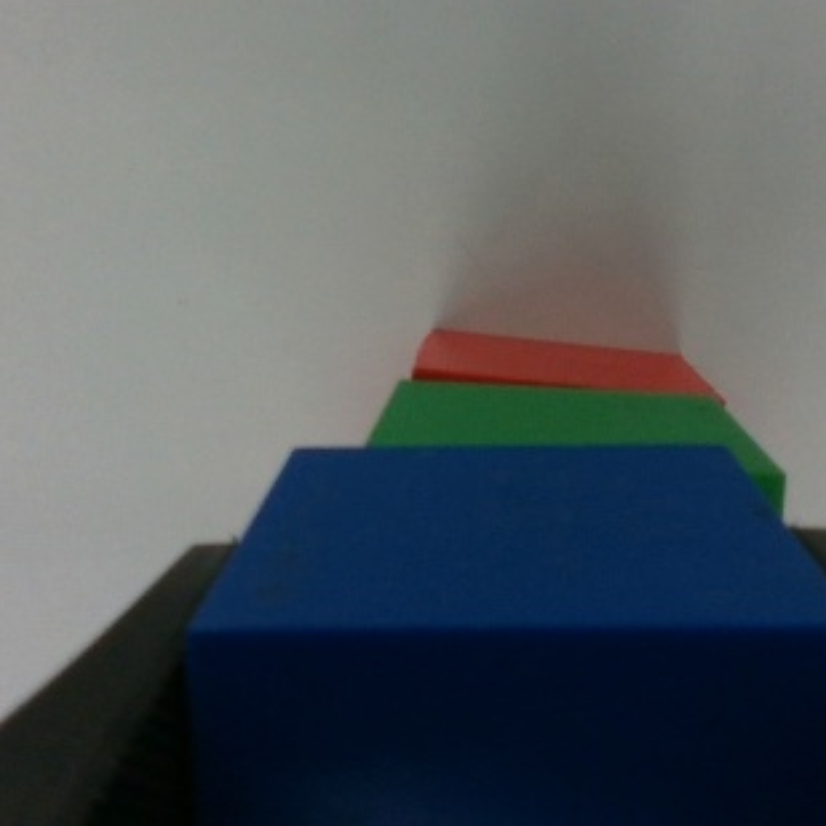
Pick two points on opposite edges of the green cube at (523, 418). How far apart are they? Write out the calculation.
True size ≈ 6.3 cm
Endpoints: (390, 396), (768, 459)
Apparent size = √((768 − 390)² + (459 − 396)²) = 383 px
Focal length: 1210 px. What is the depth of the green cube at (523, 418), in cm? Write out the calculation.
Distance = focal length × true size / apparent size = 1210 × 6.3 / 383 = 19.9 cm
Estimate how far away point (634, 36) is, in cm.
22.6
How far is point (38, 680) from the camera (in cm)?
23.5
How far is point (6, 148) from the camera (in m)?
0.225
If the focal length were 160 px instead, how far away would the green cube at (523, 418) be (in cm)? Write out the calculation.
Distance = focal length × true size / apparent size = 160 × 6.3 / 383 = 2.6 cm
